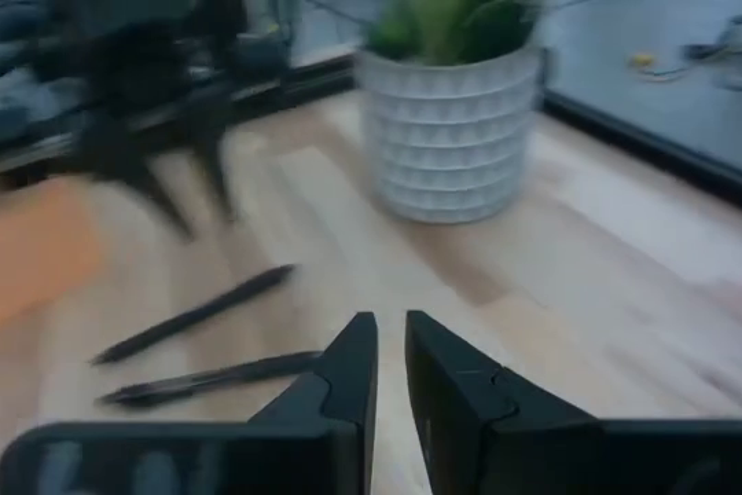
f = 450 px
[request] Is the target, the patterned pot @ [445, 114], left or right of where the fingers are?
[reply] From what I can see, right.
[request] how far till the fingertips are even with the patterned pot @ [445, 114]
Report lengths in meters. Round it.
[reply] Roughly 0.21m.
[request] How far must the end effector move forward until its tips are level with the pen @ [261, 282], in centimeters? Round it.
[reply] The pen @ [261, 282] is 20cm ahead.
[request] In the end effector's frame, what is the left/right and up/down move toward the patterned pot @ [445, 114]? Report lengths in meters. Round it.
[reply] It's 0.05m right and 0.04m up.
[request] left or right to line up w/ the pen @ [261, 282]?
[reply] From what I can see, left.
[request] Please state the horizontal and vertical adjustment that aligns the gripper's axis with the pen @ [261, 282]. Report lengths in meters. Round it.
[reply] Move 0.07m left and 0.08m down.
